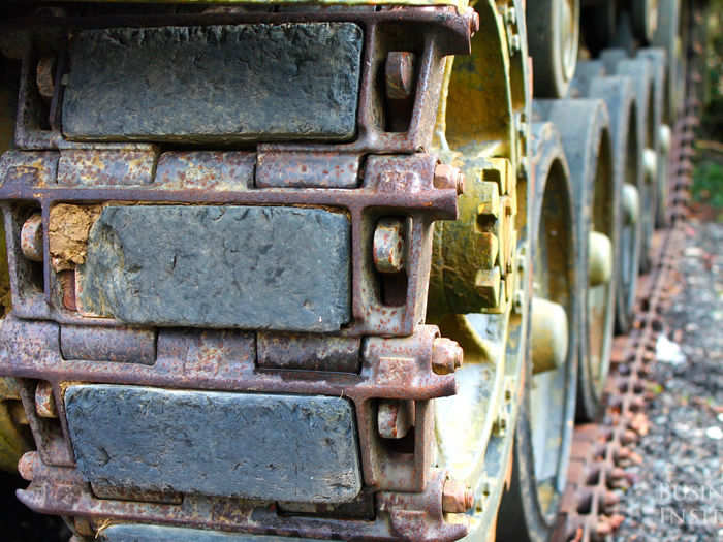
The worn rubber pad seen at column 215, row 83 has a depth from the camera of 134 centimeters.
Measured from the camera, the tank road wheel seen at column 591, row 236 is 261 centimeters away.
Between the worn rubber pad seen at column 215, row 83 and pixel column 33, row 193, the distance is 20 centimeters.
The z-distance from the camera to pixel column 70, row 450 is 143 centimeters.
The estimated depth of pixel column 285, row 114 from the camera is 133 centimeters.
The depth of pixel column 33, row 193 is 137 centimeters.
